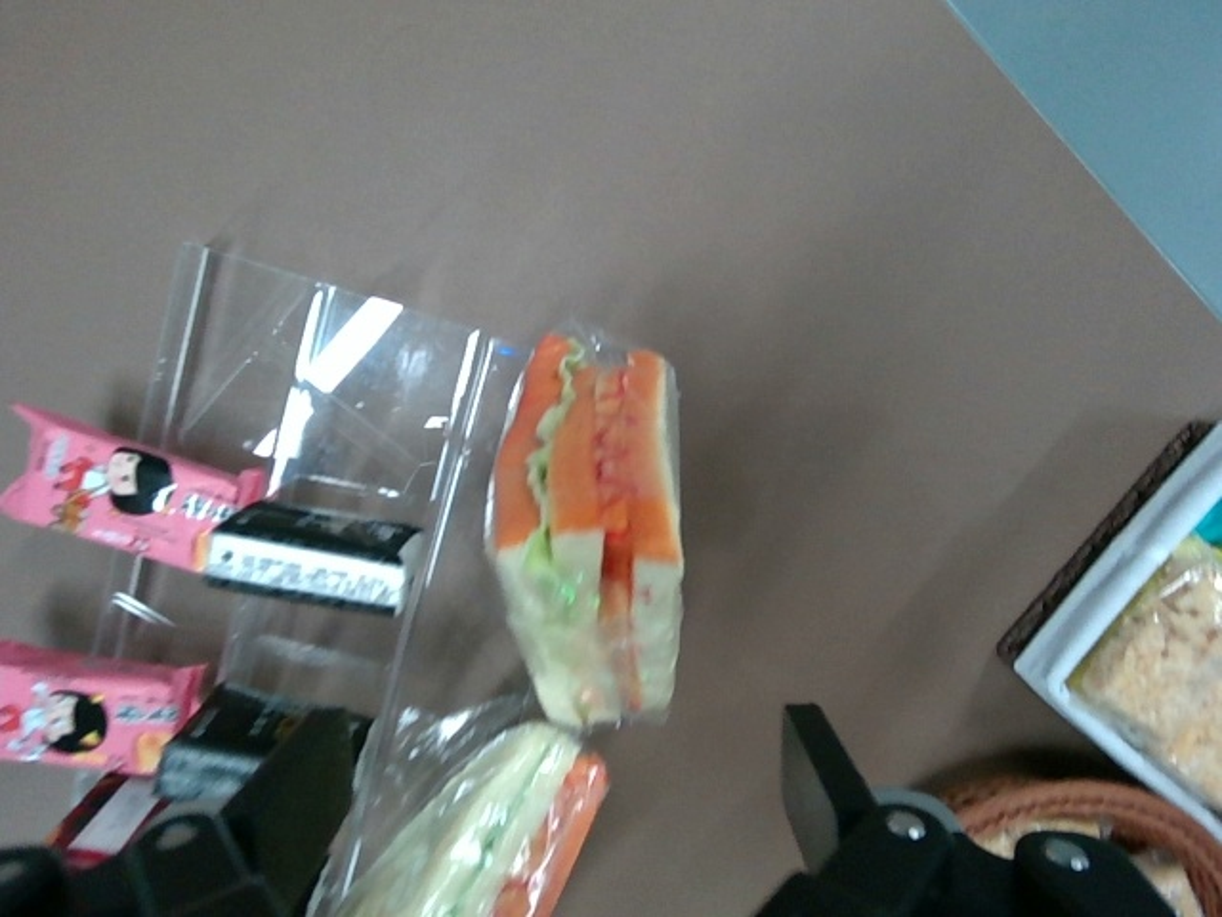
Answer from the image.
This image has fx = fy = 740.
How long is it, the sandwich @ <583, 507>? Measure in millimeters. 143
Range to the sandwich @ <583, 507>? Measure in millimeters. 185
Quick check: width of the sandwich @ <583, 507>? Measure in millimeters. 49
